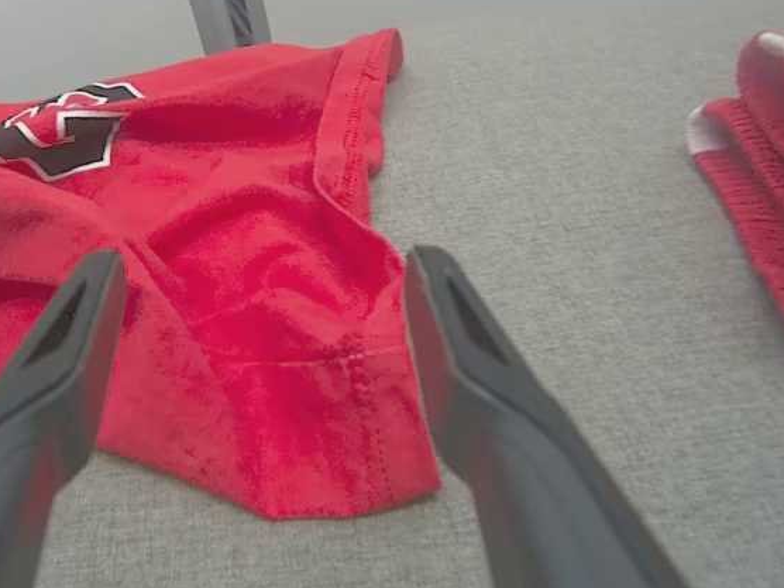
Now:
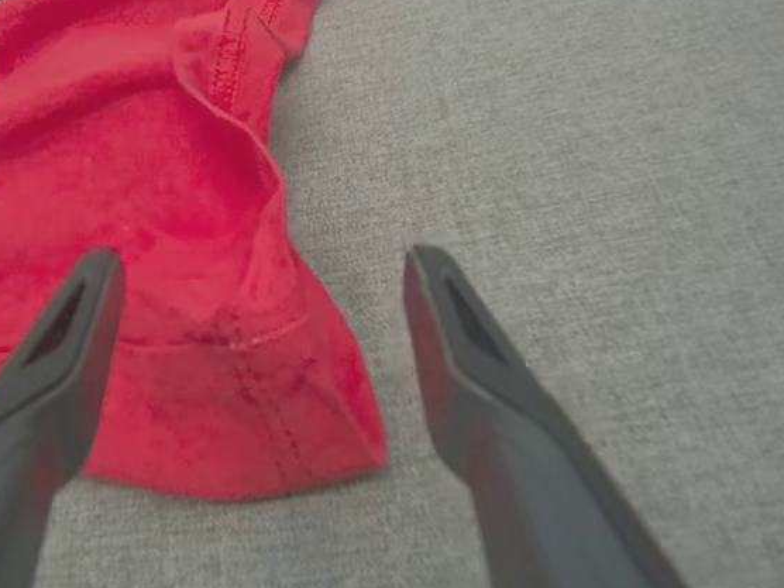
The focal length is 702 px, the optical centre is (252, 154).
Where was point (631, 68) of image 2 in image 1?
[491, 253]
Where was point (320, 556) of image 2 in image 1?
out of view
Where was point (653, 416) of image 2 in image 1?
[474, 527]
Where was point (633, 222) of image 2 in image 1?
hidden
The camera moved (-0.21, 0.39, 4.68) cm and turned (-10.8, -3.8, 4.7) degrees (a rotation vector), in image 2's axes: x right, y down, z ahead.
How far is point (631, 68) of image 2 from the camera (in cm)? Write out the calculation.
In image 1: (491, 253)
Lens distortion: small
Without the rotation = (491, 253) rotated by (10.8, 3.8, -4.7) degrees = (545, 99)
Shift in x = 545 - 631 = -86 px
Pixels from centre = 545 - 252 = 293 px
Depth = (focal length * move right - pixels from centre * move ahead) / shift = (702 * (-0.21) - 293 * 4.68) / (-86) = (-147.42 - 1371.24) / (-86) = -1518.66 / (-86) = 17.7 cm
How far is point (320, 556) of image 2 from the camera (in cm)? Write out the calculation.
In image 1: out of view, so can't triangulate
Depth ≈ 11.9 cm
